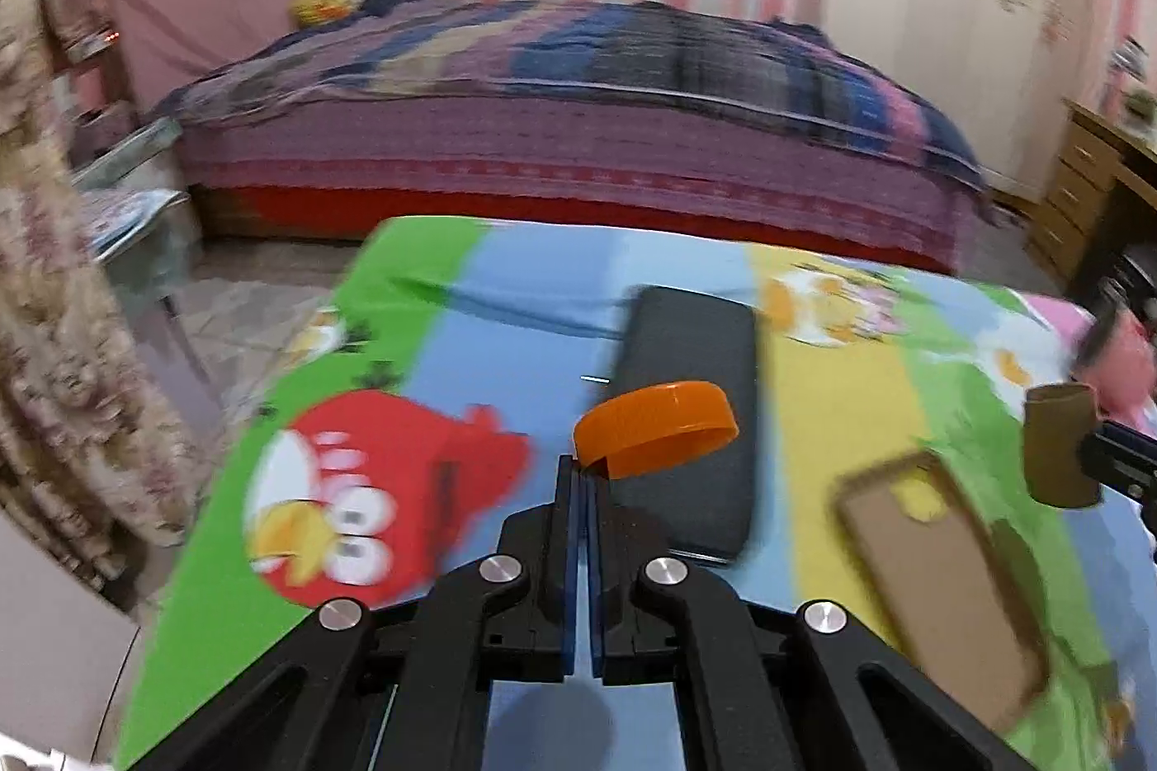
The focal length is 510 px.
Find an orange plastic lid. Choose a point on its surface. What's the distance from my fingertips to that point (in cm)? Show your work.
Where the fingertips would meet: at (579, 478), depth ≈ 13.1 cm
Orange plastic lid: at (647, 430), depth ≈ 10.7 cm
Forward = object depth - fingertip depth = 10.7 - 13.1 = -2.4 cm
Right of the fingertips ≈ 1.4 cm
Down from the fingertips ≈ -1.7 cm
Total distance = √(forward² + right² + down²) = √((-2.4)² + 1.4² + (-1.7)²) = 3.3 cm
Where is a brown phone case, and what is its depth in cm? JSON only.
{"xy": [963, 619], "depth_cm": 15.1}
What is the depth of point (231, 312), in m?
1.085
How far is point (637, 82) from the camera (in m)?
0.876
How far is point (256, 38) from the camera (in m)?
1.358
